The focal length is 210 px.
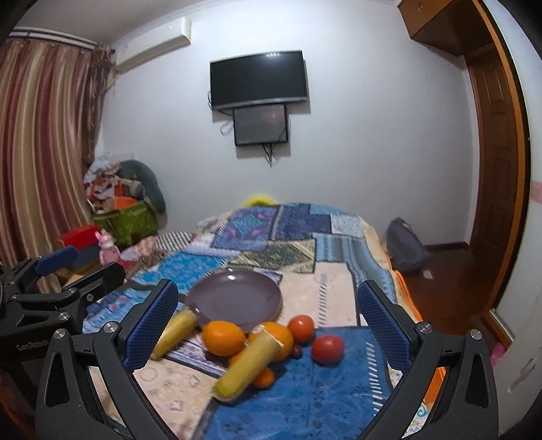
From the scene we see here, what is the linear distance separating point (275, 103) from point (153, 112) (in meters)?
1.118

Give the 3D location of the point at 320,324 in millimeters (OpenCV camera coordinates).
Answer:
(90, 185, 340)

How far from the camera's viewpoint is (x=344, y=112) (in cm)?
141.3

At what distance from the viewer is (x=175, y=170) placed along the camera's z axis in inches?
66.54

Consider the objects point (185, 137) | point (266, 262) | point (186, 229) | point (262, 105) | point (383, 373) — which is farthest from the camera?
point (186, 229)

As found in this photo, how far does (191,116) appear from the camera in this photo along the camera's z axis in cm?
154.5

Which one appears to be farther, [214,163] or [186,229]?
[186,229]

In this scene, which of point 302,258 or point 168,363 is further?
point 302,258

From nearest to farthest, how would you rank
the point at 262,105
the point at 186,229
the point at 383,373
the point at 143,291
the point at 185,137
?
the point at 383,373 → the point at 143,291 → the point at 262,105 → the point at 185,137 → the point at 186,229

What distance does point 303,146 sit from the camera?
60.21 inches

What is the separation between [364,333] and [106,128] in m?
2.614

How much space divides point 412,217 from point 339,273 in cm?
158.2

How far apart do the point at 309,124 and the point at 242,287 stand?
1.387 meters

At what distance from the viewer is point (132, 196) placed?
1.538 metres

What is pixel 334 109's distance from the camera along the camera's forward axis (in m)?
1.416

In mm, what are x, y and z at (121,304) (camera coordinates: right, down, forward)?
(-350, 198, 382)

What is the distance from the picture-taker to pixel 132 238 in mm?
1209

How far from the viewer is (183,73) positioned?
1429mm

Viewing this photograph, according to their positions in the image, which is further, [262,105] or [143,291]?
[262,105]

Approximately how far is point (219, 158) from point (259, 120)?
451 millimetres

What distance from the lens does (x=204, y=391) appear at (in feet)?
0.654

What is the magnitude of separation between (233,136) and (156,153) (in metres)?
0.739

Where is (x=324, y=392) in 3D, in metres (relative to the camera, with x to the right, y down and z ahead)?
(0.073, 0.230, 0.209)
